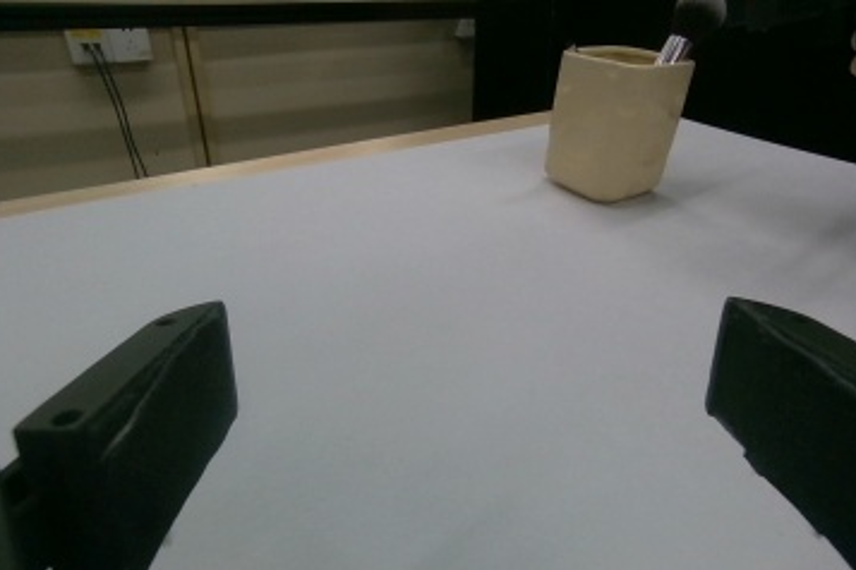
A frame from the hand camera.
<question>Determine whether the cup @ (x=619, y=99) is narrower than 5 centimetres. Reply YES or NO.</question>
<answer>NO</answer>
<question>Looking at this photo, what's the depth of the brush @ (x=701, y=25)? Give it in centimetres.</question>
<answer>38.7 centimetres</answer>
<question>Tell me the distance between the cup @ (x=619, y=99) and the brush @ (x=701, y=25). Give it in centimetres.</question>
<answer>8.8 centimetres</answer>
